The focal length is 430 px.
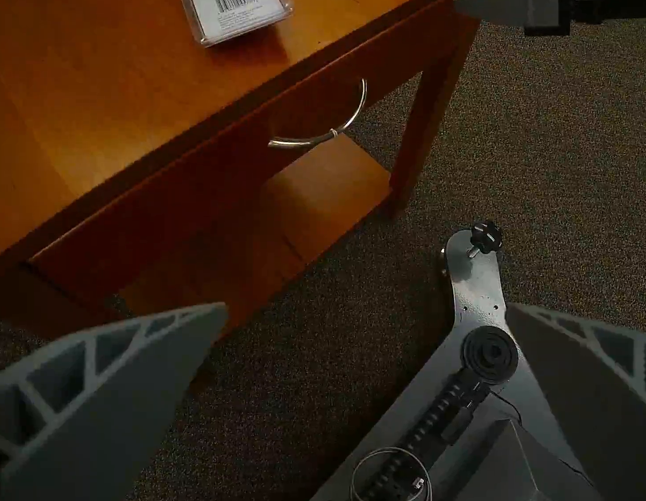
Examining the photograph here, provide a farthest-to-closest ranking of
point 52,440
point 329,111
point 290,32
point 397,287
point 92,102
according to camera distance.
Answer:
point 397,287
point 329,111
point 290,32
point 92,102
point 52,440

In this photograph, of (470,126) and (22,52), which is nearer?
(22,52)

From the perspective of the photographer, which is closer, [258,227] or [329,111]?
[329,111]

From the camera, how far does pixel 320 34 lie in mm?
298

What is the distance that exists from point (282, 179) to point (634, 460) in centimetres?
78.9

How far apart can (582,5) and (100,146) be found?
1.051 ft

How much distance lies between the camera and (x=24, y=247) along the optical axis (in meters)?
0.23

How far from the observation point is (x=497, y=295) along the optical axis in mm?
767

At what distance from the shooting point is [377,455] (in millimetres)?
659

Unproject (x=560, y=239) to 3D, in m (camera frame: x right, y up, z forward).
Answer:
(0.536, 0.016, 0.919)

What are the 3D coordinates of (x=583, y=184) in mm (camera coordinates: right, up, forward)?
(644, 152, 979)

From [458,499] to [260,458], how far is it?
1.079ft

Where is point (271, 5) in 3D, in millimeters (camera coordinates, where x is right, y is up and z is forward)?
(-38, 167, 277)

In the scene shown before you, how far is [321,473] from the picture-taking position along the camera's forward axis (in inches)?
29.03

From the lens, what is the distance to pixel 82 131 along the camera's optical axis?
0.26m

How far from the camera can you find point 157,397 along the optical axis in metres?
0.09

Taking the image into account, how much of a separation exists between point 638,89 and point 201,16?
137.9cm

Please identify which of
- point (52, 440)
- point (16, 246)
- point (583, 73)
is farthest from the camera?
point (583, 73)

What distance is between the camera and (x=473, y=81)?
42.94 inches

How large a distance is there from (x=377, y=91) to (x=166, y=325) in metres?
0.36

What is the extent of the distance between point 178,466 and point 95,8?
699mm

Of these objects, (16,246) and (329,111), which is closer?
(16,246)

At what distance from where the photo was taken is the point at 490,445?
63.1cm
